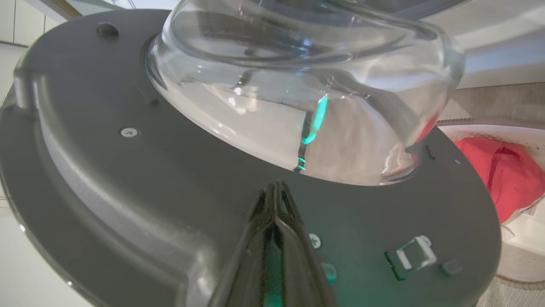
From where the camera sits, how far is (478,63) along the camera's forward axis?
1.164 feet

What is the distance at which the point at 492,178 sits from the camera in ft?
1.19

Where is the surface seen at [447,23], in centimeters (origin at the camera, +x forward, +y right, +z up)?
(28.1, 24.7, 18.5)

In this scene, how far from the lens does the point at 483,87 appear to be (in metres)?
0.46

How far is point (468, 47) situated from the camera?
1.011 ft

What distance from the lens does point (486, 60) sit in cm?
33.7

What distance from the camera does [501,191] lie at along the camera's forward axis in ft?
1.17

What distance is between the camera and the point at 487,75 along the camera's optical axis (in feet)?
1.30

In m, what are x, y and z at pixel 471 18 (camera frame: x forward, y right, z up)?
(0.264, 0.269, 0.184)

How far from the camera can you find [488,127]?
356 mm

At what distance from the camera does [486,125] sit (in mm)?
360
